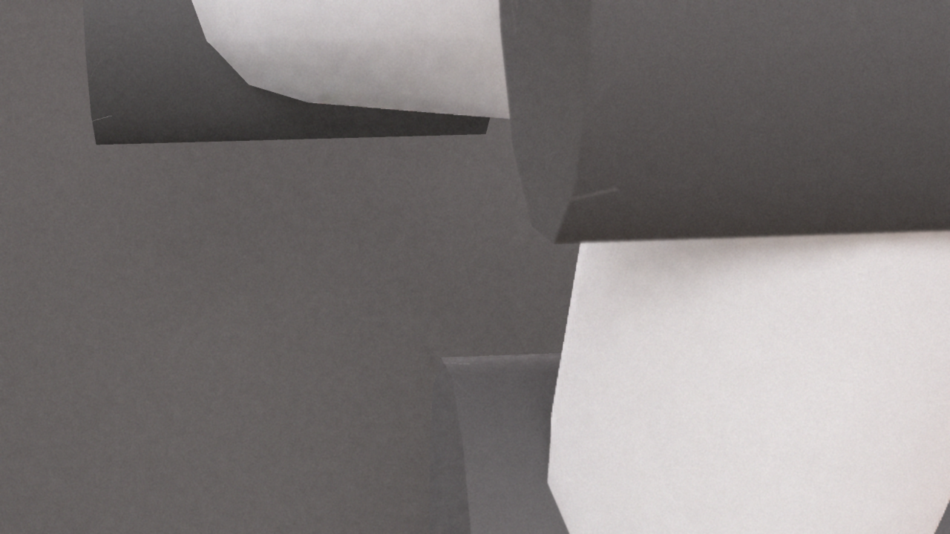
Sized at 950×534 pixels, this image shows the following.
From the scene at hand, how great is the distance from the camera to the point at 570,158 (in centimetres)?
24.5

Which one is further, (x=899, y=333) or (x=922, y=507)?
(x=922, y=507)

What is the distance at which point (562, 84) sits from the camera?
24.8 centimetres

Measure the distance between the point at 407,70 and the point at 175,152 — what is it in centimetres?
49.1

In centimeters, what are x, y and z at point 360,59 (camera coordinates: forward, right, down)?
(40.6, -2.0, -3.6)

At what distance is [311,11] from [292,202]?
42.8cm

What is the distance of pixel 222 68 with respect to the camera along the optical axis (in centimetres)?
50.6

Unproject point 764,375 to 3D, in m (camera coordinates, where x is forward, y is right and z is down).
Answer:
(0.298, 0.037, 0.014)

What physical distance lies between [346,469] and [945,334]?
1.420 ft

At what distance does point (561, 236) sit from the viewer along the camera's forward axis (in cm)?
25.7

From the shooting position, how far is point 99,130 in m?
0.520

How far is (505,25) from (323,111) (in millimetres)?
225

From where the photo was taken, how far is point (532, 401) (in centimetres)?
37.8

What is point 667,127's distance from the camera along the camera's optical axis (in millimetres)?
238

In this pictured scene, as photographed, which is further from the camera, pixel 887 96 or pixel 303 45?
pixel 303 45

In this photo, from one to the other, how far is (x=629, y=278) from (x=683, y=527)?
0.046 metres

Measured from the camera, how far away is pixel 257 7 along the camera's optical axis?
448 mm

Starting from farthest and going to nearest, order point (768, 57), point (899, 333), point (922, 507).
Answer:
1. point (922, 507)
2. point (899, 333)
3. point (768, 57)

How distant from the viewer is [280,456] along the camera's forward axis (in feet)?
2.339

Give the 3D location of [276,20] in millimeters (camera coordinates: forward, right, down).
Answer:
(438, -37, -46)

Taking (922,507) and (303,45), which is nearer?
(922,507)

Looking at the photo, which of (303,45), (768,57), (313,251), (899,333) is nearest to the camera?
(768,57)
